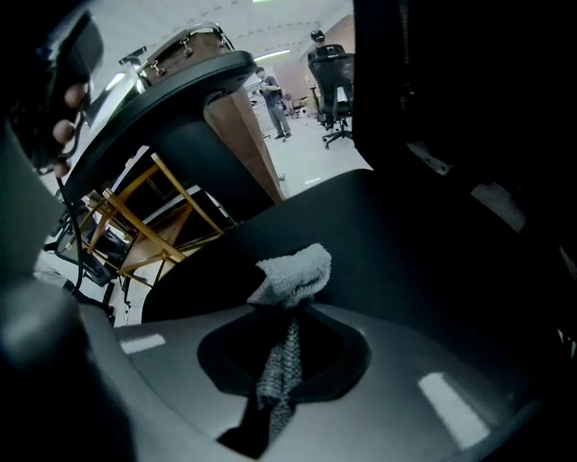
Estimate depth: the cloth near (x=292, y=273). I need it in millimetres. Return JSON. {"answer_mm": 94}
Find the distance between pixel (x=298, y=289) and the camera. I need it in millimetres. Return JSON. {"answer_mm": 97}
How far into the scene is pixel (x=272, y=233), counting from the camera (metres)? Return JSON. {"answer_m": 0.156}
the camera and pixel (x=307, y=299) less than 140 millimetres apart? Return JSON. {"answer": true}
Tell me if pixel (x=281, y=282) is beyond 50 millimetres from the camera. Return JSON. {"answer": true}
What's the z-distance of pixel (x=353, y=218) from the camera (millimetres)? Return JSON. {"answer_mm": 146}
